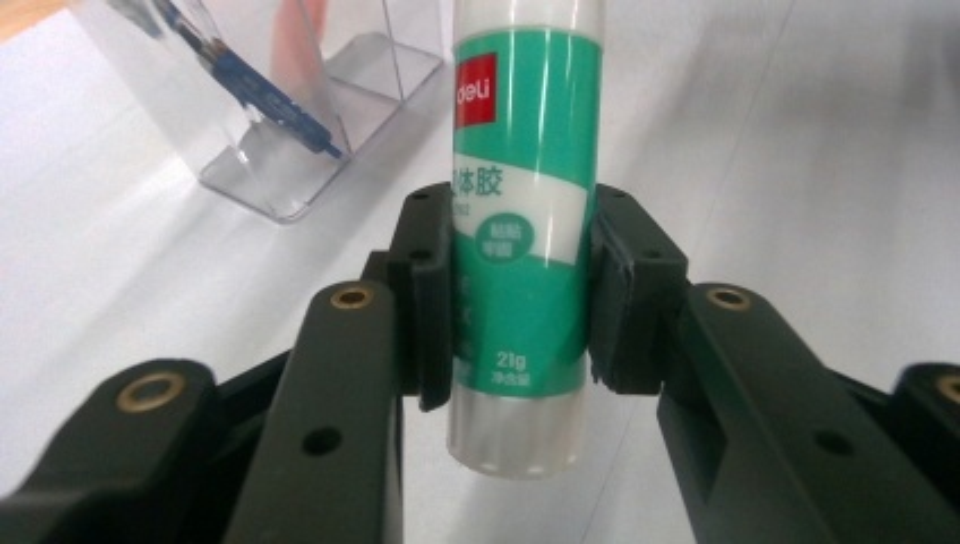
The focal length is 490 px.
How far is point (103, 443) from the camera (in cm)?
5.1
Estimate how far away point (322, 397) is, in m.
0.059
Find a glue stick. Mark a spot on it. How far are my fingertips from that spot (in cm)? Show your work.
Where the fingertips would meet: pixel (501, 250), depth ≈ 10.8 cm
Glue stick: pixel (528, 41), depth ≈ 8.8 cm
Ahead = object depth - fingertip depth = 8.8 - 10.8 = -2.0 cm
Right of the fingertips ≈ 0.4 cm
Down from the fingertips ≈ -3.7 cm
Total distance = √(ahead² + right² + down²) = √((-2.0)² + 0.4² + (-3.7)²) = 4.2 cm
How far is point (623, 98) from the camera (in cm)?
24.0
